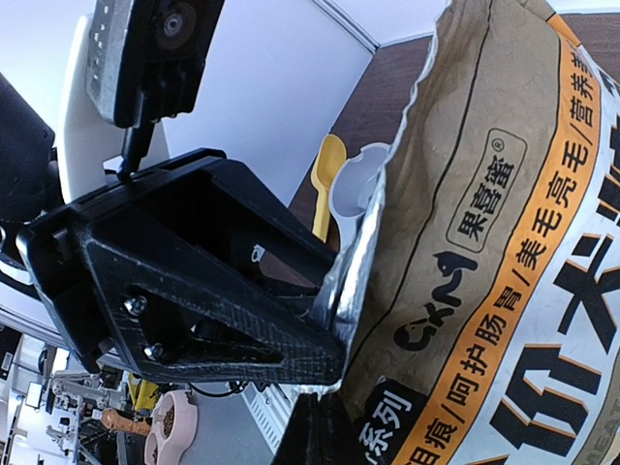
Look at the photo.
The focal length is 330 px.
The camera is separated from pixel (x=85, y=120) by 9.2 cm.
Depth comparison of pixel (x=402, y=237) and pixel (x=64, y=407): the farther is pixel (x=64, y=407).
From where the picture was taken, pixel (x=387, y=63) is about 68.6 cm away.
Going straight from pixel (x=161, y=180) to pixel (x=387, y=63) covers 72.0 cm.
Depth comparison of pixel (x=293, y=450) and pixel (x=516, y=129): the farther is pixel (x=516, y=129).
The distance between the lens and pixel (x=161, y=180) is 11.1 cm.
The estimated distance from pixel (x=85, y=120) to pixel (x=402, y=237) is 11.5 cm.
